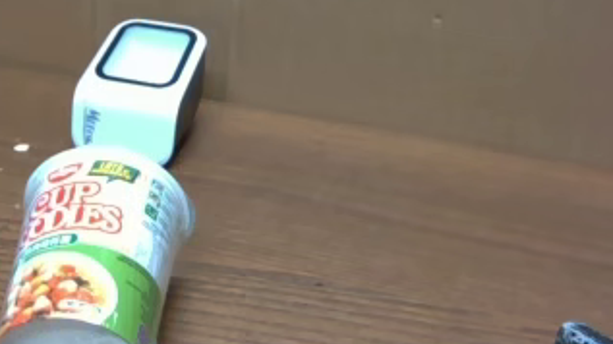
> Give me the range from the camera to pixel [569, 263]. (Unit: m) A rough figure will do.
The camera is 0.48 m from pixel [569, 263].
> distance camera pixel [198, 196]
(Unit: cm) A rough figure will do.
About 49 cm.
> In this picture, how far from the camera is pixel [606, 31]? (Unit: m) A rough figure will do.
Pixel [606, 31] sits about 0.58 m away.
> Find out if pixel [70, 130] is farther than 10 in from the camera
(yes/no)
yes
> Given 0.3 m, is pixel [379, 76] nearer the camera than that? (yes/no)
no
